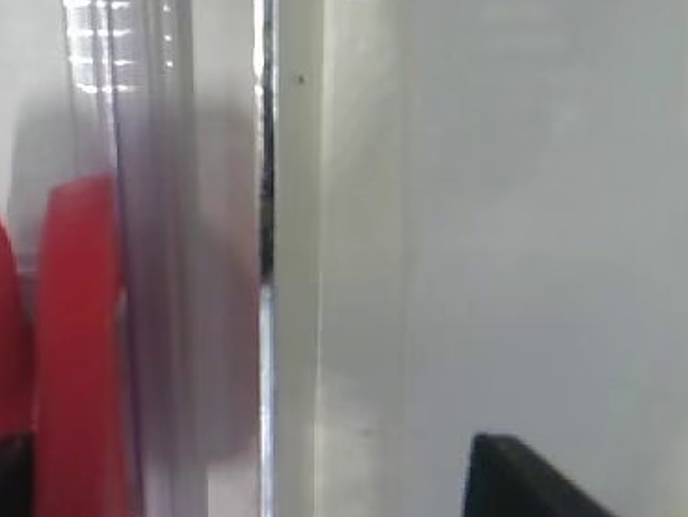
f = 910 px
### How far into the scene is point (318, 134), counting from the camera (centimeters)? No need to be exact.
~16 centimeters

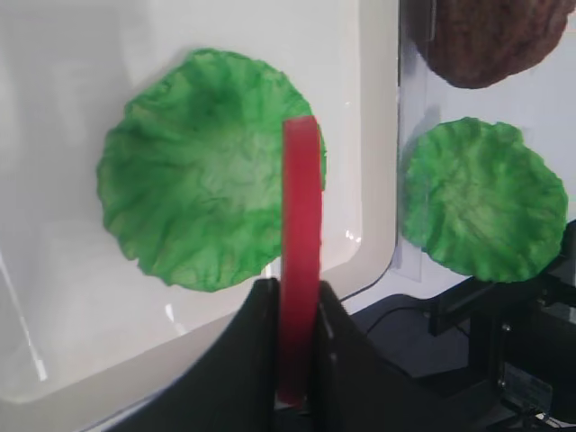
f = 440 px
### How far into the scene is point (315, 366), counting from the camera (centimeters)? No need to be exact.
~9 centimeters

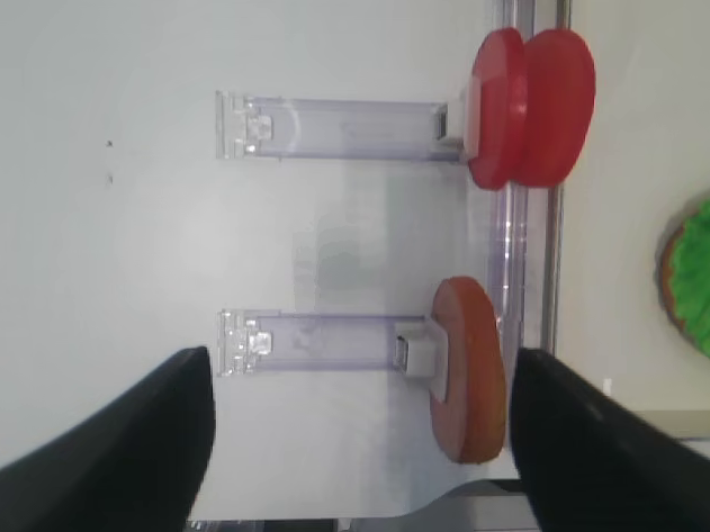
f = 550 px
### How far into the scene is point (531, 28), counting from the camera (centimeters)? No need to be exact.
~33 centimeters

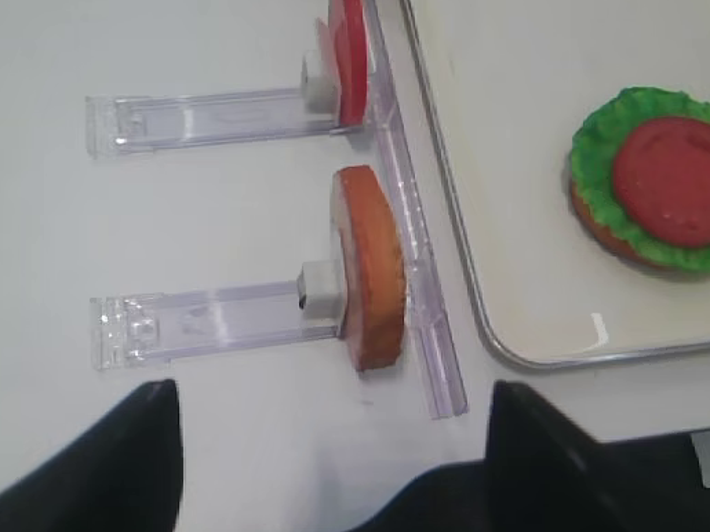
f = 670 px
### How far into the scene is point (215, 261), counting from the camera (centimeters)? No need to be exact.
~37 centimeters

